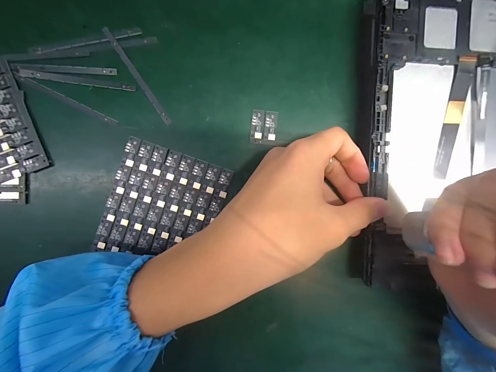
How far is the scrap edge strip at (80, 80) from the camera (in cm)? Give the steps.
Edge pixels: (13, 70), (135, 86)
Actual size ~ 10.4 cm
Apparent size = sqrt((135 - 13)**2 + (86 - 70)**2) = 123 px
Focal length ~ 230 px
Distance = focal length * actual size / apparent size = 230 * 10.4 / 123 = 19.4 cm
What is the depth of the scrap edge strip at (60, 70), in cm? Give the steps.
Edge pixels: (14, 66), (117, 72)
Actual size ~ 8.6 cm
Apparent size = sqrt((117 - 14)**2 + (72 - 66)**2) = 103 px
Distance = focal length * actual size / apparent size = 230 * 8.6 / 103 = 19.2 cm
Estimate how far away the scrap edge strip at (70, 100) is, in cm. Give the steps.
Edge pixels: (15, 75), (116, 124)
Actual size ~ 9.5 cm
Apparent size = sqrt((116 - 15)**2 + (124 - 75)**2) = 112 px
Distance = focal length * actual size / apparent size = 230 * 9.5 / 112 = 19.5 cm
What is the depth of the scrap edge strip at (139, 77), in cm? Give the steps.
Edge pixels: (103, 27), (169, 124)
Actual size ~ 10.1 cm
Apparent size = sqrt((169 - 103)**2 + (124 - 27)**2) = 117 px
Distance = focal length * actual size / apparent size = 230 * 10.1 / 117 = 19.9 cm
